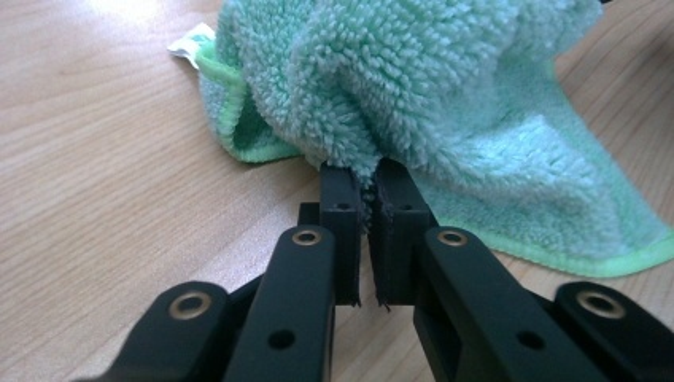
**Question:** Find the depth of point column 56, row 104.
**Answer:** 13.3 centimeters

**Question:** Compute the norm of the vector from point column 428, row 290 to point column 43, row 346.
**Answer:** 10.7 centimeters

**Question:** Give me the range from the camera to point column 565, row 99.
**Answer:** 15.2 centimeters

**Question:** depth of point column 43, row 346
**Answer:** 9.6 centimeters

